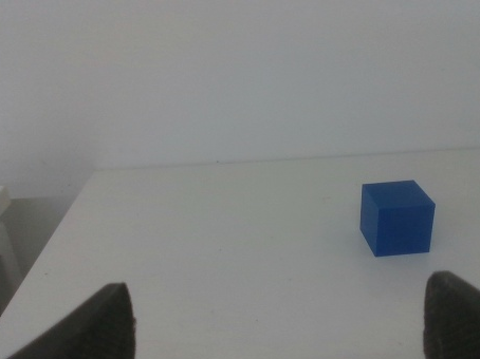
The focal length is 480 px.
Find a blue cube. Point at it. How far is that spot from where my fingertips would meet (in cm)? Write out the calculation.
Where the fingertips would meet: at (283, 314), depth ≈ 11.9 cm
Blue cube: at (398, 206), depth ≈ 42.1 cm
Ahead = object depth − fingertip depth = 42.1 − 11.9 = 30.2 cm
Right of the fingertips ≈ 11.1 cm
Down from the fingertips ≈ -1.7 cm
Straight-line distance = √(ahead² + right² + down²) = √(30.2² + 11.1² + (-1.7)²) = 32.2 cm
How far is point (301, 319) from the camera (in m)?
0.372
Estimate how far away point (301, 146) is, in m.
0.631
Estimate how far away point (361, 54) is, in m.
0.583
